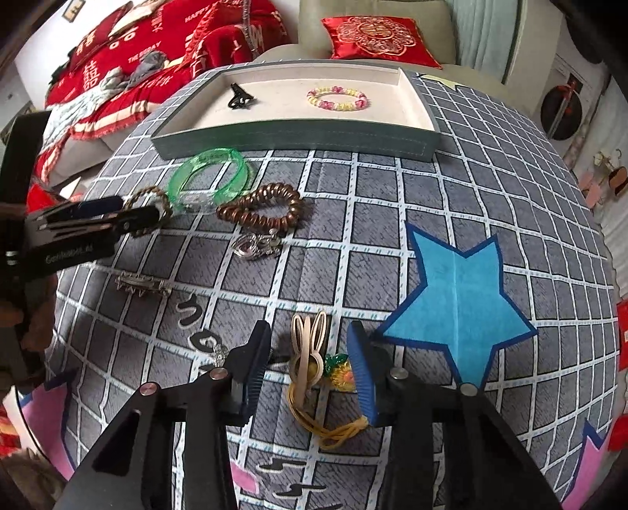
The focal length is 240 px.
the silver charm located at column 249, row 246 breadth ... 1.7 cm
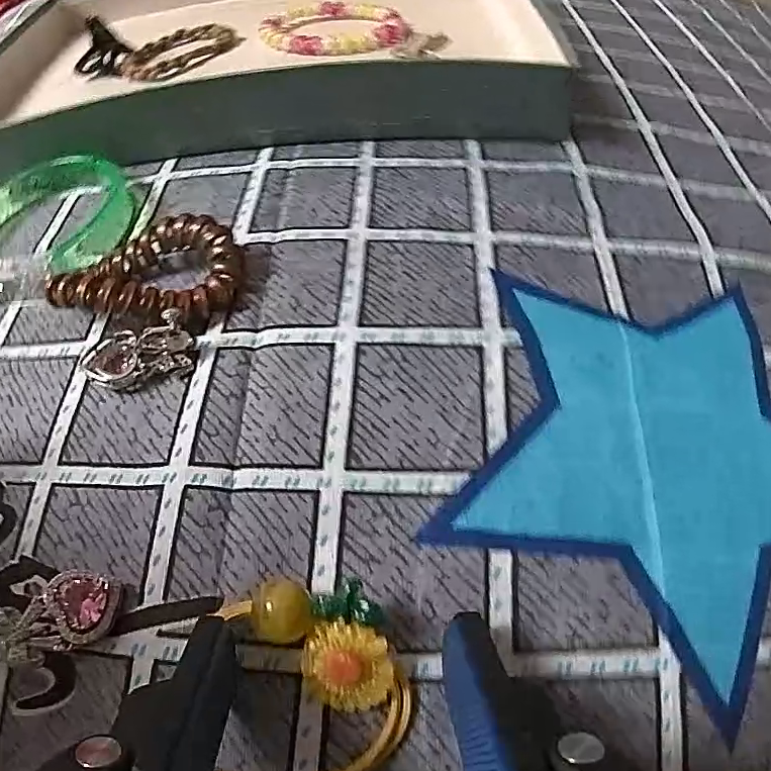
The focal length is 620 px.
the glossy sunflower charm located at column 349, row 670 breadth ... 1.9 cm
